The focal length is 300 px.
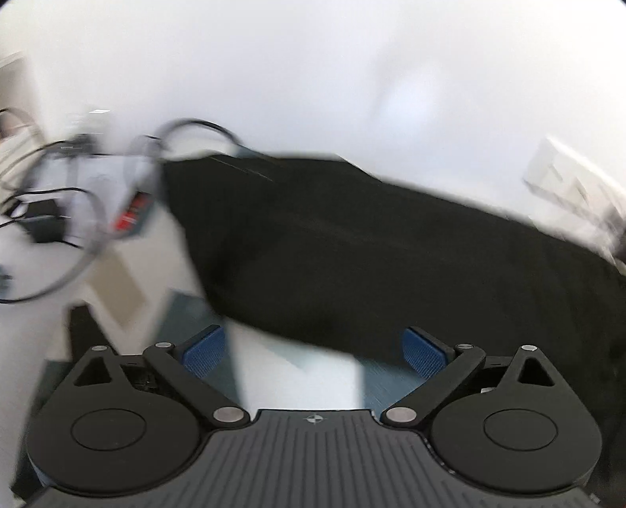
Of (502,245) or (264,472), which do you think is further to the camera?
(502,245)

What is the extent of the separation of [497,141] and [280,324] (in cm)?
40.5

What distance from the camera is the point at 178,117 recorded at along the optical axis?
38.1cm

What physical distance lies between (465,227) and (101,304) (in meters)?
0.443

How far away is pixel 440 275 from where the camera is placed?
0.306 meters

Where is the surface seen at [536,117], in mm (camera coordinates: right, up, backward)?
(336, 210, -316)

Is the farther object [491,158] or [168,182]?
[491,158]

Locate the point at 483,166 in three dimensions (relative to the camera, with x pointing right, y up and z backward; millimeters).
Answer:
(271, 141, -401)

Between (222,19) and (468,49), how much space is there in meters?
0.318

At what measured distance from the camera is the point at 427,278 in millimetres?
299

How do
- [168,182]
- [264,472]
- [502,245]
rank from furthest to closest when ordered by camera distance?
1. [502,245]
2. [168,182]
3. [264,472]

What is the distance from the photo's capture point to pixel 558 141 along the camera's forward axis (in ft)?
1.088

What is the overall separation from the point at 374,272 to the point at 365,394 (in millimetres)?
121

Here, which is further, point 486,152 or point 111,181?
point 486,152

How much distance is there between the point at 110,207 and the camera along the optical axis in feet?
0.984

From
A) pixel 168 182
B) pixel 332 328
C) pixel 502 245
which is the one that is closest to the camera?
pixel 332 328

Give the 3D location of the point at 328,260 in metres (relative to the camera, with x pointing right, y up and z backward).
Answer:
(0.015, -0.006, -0.288)

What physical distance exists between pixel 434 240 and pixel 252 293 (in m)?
0.224

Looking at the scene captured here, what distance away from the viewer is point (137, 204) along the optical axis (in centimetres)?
31.1

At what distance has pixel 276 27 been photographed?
0.949 ft

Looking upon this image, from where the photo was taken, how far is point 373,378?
227 millimetres

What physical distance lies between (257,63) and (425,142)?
0.260 meters

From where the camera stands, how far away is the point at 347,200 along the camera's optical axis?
0.343 meters
